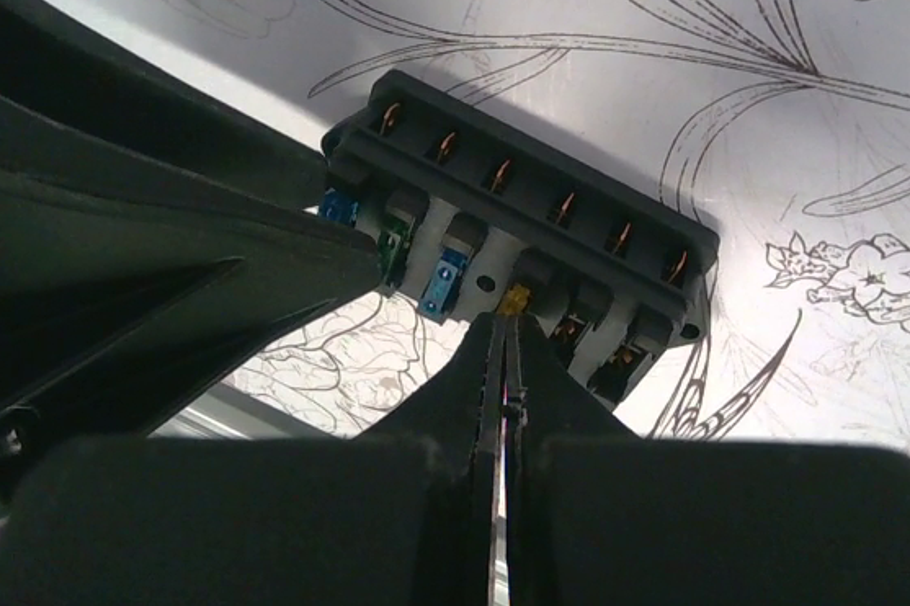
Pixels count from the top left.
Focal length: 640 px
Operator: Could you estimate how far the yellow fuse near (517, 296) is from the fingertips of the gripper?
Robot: 1.0 centimeters
